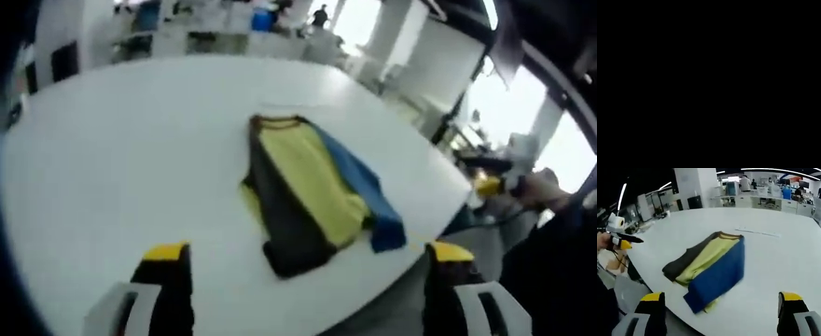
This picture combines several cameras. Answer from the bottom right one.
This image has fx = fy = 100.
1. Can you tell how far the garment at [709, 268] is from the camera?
around 358 mm
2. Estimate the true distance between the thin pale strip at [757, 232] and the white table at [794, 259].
around 285 mm
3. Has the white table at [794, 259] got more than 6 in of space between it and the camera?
yes
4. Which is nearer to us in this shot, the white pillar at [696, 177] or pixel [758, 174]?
the white pillar at [696, 177]
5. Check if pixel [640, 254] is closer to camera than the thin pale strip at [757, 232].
no
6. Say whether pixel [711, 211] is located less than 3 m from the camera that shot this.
yes
